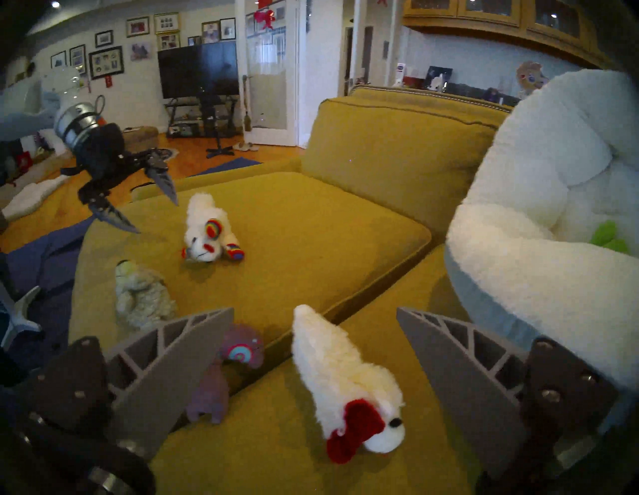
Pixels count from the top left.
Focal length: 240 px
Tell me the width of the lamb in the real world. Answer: 7.2 cm.
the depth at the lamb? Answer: 21.2 cm.
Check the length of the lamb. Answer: 13.0 cm.
